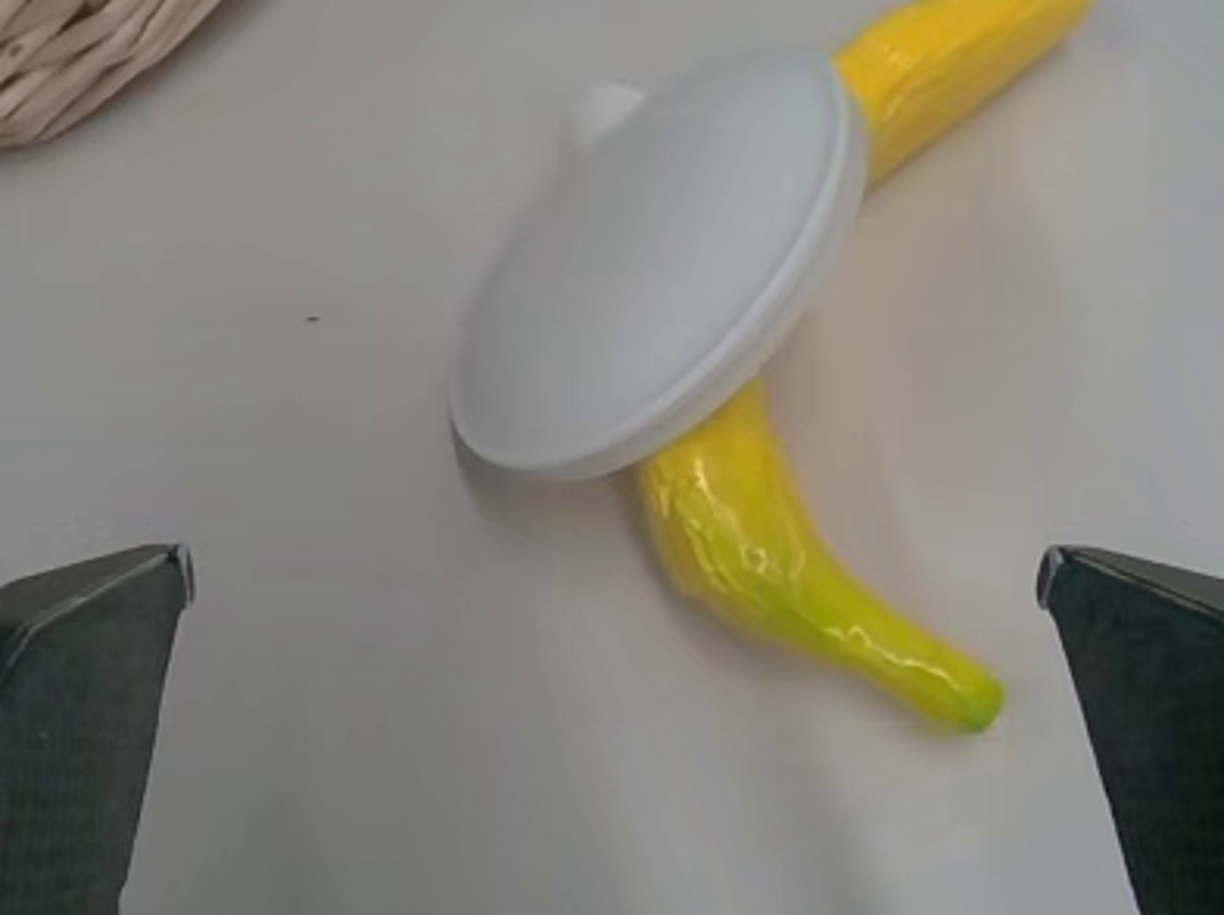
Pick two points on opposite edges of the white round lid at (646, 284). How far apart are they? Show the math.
True size: about 8.0 cm
Edge pixels: (479, 452), (845, 87)
Size in pixels = sqrt((845 - 479)^2 + (452 - 87)^2) = 517 px
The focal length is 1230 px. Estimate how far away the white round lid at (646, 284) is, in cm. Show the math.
Depth = focal length * true size / size in pixels = 1230 * 8.0 / 517 = 19.0 cm
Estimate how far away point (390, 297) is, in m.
0.250
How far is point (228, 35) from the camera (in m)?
0.292
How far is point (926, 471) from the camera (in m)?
0.213
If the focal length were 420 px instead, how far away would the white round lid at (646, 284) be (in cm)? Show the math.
Depth = focal length * true size / size in pixels = 420 * 8.0 / 517 = 6.5 cm
